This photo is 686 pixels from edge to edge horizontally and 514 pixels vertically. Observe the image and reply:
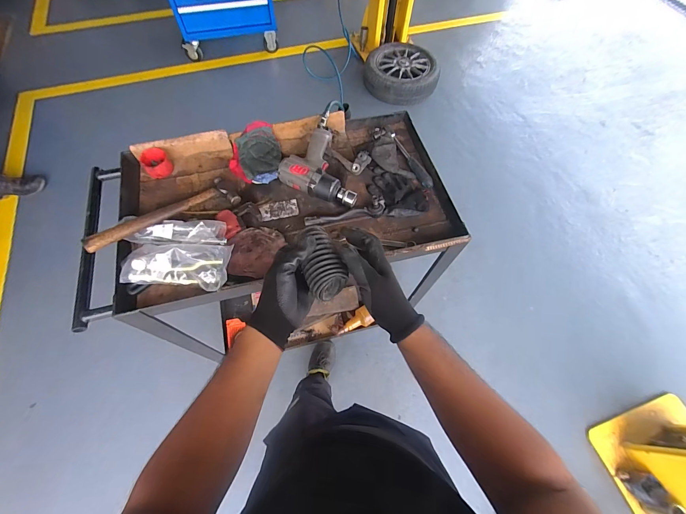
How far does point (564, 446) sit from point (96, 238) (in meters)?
1.876

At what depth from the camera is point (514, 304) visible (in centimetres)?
155.8

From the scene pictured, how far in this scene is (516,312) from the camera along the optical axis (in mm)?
1534

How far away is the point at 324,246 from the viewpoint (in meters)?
0.449

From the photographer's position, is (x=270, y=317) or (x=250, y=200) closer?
(x=270, y=317)

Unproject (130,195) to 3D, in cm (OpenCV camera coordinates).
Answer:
(-56.0, -16.2, 79.9)

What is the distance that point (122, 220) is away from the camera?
0.698m

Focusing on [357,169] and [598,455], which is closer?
[357,169]

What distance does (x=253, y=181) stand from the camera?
831mm

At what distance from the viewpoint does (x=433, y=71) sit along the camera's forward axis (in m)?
2.327

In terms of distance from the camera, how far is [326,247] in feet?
1.475

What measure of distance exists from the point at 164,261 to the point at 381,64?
2.335m

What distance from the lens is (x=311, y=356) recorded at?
1.394m

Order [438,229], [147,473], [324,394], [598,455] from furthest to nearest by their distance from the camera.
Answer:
1. [598,455]
2. [324,394]
3. [438,229]
4. [147,473]

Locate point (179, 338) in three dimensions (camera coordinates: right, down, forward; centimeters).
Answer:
(-40.9, 20.3, 75.9)

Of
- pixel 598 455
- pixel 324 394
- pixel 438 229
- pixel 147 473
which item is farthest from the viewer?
pixel 598 455

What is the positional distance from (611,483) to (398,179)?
159.9 cm

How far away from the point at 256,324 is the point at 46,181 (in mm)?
2415

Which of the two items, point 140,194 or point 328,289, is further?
point 140,194

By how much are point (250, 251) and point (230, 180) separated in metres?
0.235

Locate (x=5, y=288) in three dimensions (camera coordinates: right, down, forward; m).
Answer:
(-1.763, 0.164, 1.586)

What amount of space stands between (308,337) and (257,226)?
2.490 ft

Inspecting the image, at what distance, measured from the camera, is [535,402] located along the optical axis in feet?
4.600
